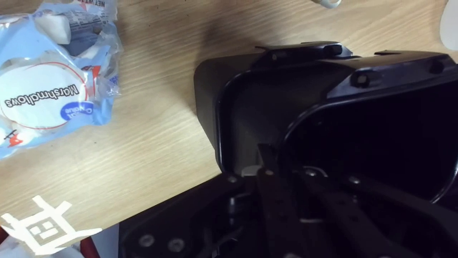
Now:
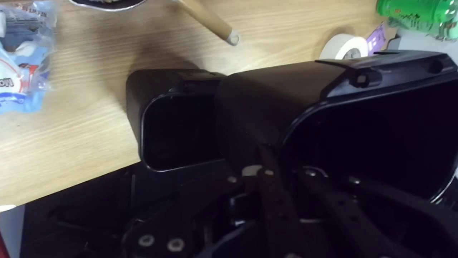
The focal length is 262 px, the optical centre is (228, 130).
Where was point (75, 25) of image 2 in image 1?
[139, 21]
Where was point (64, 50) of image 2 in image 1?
[132, 52]
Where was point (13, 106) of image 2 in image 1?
[83, 118]
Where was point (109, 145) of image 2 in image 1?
[188, 157]
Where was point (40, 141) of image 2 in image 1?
[118, 157]
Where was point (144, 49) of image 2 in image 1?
[216, 37]
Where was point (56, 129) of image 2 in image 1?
[132, 143]
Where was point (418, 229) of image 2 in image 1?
on the gripper
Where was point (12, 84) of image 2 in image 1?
[77, 92]
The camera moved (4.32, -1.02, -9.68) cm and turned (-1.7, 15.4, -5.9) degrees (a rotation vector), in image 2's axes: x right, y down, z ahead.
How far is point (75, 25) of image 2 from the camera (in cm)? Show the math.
Match in image 1: (139, 21)
Lens distortion: small
Without the rotation = (139, 21) rotated by (1.7, -15.4, 5.9) degrees = (63, -18)
Parallax in y = -18 - 25 = -43 px
Pixels from centre = -18 - 130 = -148 px
Depth = (focal length · move down - pixels from centre · move ahead) / parallax = (262 · (-1.02) - (-148) · (-9.68)) / (-43) = (-267.24 - 1432.64) / (-43) = -1699.88 / (-43) = 39.5 cm
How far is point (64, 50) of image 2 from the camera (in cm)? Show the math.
Match in image 1: (132, 52)
Lens distortion: small
Without the rotation = (132, 52) rotated by (1.7, -15.4, 5.9) degrees = (51, 16)
Parallax in y = 16 - 50 = -34 px
Pixels from centre = 16 - 130 = -114 px
Depth = (focal length · move down - pixels from centre · move ahead) / parallax = (262 · (-1.02) - (-114) · (-9.68)) / (-34) = (-267.24 - 1103.52) / (-34) = -1370.76 / (-34) = 40.3 cm
